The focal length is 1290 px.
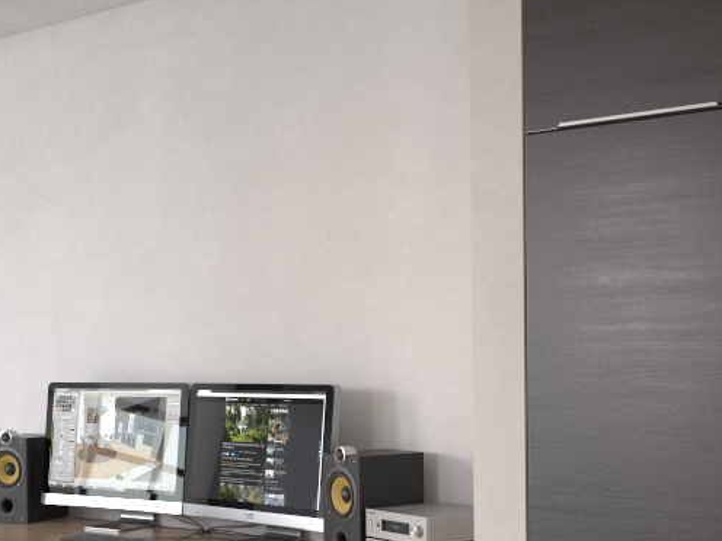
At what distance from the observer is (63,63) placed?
205 inches

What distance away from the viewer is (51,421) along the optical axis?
4.90 meters

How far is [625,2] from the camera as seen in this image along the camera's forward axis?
2.95 metres

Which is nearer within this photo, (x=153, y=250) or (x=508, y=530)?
(x=508, y=530)

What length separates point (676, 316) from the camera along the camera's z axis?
2.83 m

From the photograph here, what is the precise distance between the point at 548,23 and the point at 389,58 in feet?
3.70

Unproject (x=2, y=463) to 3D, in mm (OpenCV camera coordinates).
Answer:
(-1372, 738, 4923)

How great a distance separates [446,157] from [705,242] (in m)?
1.32

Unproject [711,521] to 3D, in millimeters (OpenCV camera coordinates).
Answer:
(760, 544, 2752)

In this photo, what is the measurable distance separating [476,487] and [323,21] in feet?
6.06

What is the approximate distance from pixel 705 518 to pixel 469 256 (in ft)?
4.46

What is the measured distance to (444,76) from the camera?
13.1ft

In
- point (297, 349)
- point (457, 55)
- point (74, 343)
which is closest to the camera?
point (457, 55)

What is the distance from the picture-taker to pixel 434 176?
13.2ft

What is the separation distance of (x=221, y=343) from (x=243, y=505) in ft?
2.04

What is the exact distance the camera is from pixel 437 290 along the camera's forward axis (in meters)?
3.99

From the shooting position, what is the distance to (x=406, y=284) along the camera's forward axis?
4.06 m

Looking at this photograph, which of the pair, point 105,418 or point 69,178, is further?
point 69,178

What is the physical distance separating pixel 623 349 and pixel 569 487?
0.35m

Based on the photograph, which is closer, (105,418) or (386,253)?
(386,253)

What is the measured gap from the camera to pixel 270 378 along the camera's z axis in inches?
174

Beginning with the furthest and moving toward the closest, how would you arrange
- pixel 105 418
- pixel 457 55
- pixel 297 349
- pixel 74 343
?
pixel 74 343
pixel 105 418
pixel 297 349
pixel 457 55

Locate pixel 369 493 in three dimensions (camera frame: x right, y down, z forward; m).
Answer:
(0.02, 0.66, 3.79)
